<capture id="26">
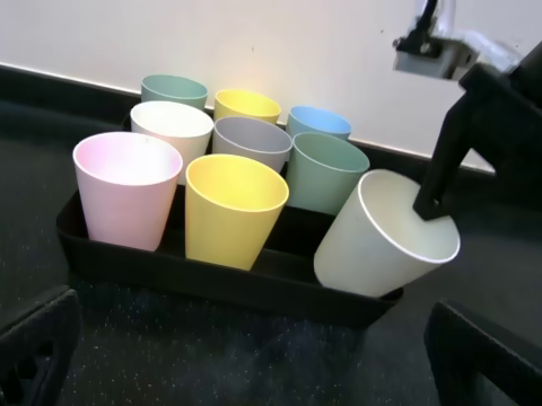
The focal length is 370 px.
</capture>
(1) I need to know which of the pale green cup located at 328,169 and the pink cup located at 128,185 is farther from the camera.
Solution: The pale green cup is the farther one.
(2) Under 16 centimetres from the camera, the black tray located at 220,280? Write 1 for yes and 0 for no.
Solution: 0
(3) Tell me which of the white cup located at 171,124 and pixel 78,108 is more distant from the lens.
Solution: I'd go with pixel 78,108.
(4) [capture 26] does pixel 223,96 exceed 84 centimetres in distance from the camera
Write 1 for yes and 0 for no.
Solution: 0
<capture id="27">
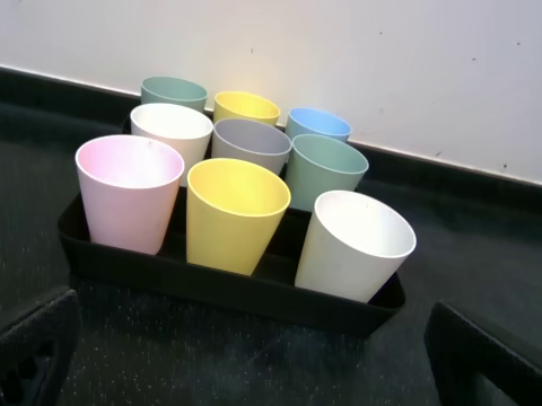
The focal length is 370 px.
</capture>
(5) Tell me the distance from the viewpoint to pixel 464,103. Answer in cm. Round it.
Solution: Roughly 50 centimetres from the viewpoint.
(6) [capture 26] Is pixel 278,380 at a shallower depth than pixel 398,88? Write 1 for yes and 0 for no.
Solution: 1
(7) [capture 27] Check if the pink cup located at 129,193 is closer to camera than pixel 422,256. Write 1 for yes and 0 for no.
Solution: 1
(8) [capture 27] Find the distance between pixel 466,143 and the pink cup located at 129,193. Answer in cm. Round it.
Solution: My estimate is 47 centimetres.
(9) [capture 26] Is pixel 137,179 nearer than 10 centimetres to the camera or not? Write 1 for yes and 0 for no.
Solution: 0
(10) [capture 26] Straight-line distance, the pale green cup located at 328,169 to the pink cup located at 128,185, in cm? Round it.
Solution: I'd say 18 centimetres.
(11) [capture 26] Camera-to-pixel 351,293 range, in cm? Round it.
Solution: Pixel 351,293 sits about 27 centimetres away.
